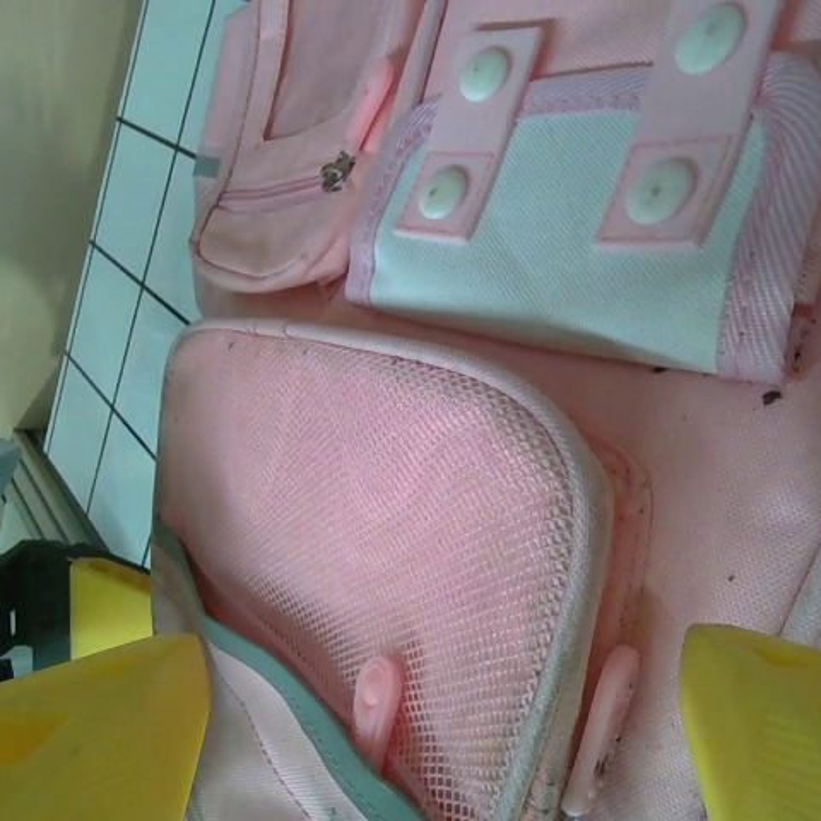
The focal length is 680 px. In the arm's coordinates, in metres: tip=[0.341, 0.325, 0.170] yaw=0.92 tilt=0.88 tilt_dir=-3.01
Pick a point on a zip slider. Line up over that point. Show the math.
Zip slider: pixel (334, 171)
Going straight down, the gripper lands at: (587, 620)
Offset right in the image ≈ -0.101 m
Offset up in the image ≈ 0.132 m
Image right, in the arm's axes = (cos(yaw), sin(yaw)) = (cos(0.92), sin(0.92)) = (0.606, 0.796)
Image up, in the arm's axes = (-sin(yaw), cos(yaw)) = (-0.796, 0.606)
Move = offset right * image right + offset up * image up = -0.101 * (0.606, 0.796) + 0.132 * (-0.796, 0.606) = (-0.166, 0.000) m
New position = tip + move = (0.341, 0.325) + (-0.166, 0.000) = (0.175, 0.325) m
Length of the move = sqrt((-0.166)^2 + 0.000^2) = 0.166 m
Lined up before moving (within 0.02 m)? 0.166 >= 0.02, so no
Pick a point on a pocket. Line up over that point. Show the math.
Pocket: pixel (289, 129)
Going straight down, the gripper lands at: (587, 620)
Offset right in the image ≈ -0.141 m
Offset up in the image ≈ 0.169 m
Image right, in the arm's axes = (cos(yaw), sin(yaw)) = (cos(0.92), sin(0.92)) = (0.606, 0.796)
Image up, in the arm's axes = (-sin(yaw), cos(yaw)) = (-0.796, 0.606)
Move = offset right * image right + offset up * image up = -0.141 * (0.606, 0.796) + 0.169 * (-0.796, 0.606) = (-0.220, -0.010) m
New position = tip + move = (0.341, 0.325) + (-0.220, -0.010) = (0.121, 0.315) m
Length of the move = sqrt((-0.220)^2 + (-0.010)^2) = 0.220 m
Lined up before moving (within 0.02 m)? 0.220 >= 0.02, so no
